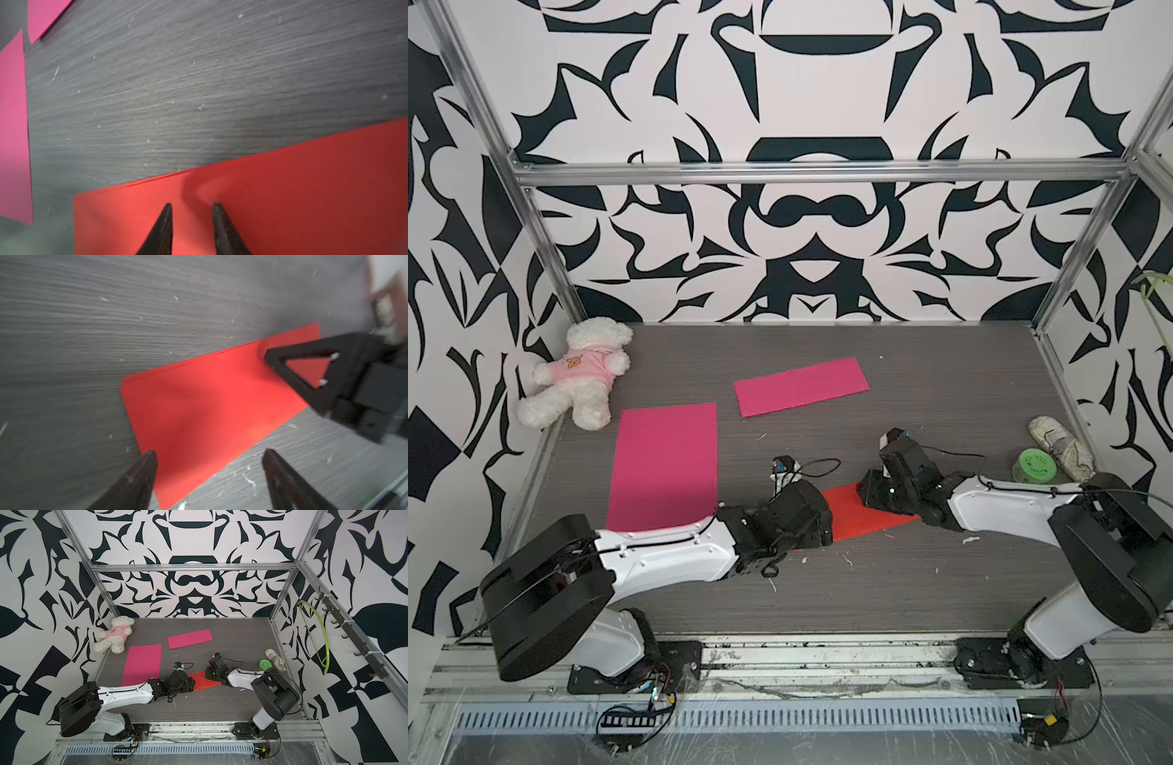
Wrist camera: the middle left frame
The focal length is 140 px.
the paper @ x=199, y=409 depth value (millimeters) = 142
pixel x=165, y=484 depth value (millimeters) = 124
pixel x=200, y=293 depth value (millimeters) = 155
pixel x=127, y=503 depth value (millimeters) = 65
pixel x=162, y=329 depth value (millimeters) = 134
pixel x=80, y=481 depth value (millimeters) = 101
